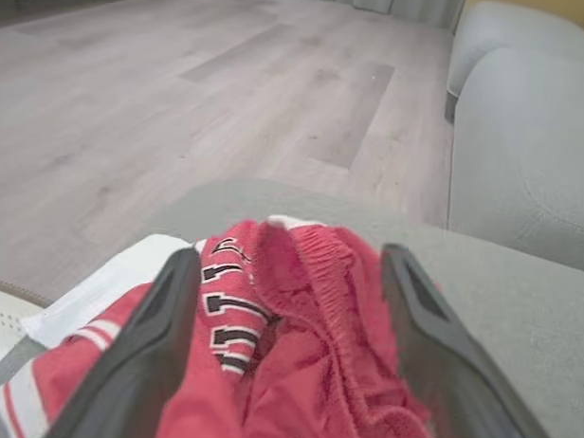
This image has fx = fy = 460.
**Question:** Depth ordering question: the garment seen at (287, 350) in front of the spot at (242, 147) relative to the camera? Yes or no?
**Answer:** Yes.

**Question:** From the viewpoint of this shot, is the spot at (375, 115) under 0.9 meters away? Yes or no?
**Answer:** No.

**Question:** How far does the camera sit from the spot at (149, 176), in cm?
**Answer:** 114.6 centimeters.

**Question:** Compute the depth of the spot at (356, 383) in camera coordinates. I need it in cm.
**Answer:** 23.6 centimeters.

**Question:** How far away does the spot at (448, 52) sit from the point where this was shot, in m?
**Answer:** 2.860 meters.

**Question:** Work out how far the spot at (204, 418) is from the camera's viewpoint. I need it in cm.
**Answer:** 19.9 centimeters.

